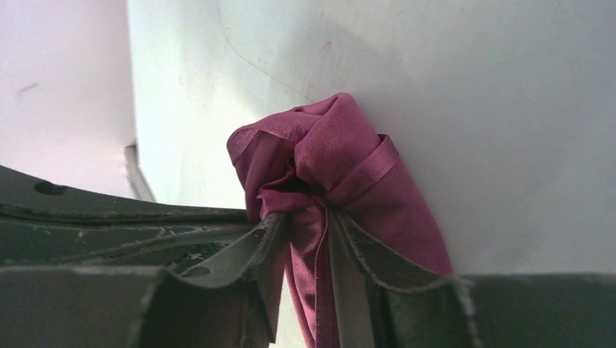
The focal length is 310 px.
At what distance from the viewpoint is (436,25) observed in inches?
3.91

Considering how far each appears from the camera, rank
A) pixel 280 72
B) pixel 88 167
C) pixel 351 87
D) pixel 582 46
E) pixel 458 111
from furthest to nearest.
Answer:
1. pixel 88 167
2. pixel 280 72
3. pixel 351 87
4. pixel 458 111
5. pixel 582 46

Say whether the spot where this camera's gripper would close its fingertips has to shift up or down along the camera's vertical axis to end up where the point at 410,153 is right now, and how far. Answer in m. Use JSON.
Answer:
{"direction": "up", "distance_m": 0.025}

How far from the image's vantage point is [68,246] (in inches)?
3.77

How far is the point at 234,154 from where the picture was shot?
0.469 ft

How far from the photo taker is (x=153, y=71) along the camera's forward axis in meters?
0.344

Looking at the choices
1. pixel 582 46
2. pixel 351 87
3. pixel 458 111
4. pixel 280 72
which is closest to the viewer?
pixel 582 46

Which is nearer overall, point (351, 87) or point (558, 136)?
point (558, 136)

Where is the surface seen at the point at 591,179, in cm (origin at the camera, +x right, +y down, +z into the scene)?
(7.1, 0.1, 7.8)

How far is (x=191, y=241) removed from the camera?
0.117 meters

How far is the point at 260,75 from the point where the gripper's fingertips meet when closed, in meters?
0.087

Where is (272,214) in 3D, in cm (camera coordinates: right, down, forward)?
(-1.6, 1.6, 12.9)

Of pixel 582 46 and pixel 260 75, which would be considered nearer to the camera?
pixel 582 46

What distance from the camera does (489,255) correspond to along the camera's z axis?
10.2cm

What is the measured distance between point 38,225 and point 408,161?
0.411 feet

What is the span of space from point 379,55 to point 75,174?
62.3 centimetres

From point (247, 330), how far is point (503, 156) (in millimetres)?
84

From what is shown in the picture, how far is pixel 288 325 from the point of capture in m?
0.222

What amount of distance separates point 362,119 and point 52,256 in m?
0.110

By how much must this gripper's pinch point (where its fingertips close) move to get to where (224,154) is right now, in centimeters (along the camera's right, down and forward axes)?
(-6.5, -3.3, 9.5)

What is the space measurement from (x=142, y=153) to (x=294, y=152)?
1.384ft

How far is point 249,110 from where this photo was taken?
20.1 centimetres

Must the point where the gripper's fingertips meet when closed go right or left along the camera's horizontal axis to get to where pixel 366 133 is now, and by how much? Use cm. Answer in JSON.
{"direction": "right", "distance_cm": 2.3}

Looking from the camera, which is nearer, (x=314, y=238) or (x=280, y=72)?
(x=314, y=238)

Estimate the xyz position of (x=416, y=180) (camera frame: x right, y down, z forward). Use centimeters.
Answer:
(4.0, 0.3, 11.7)

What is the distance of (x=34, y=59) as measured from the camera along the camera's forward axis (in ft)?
1.356

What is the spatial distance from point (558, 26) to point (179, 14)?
0.265 meters
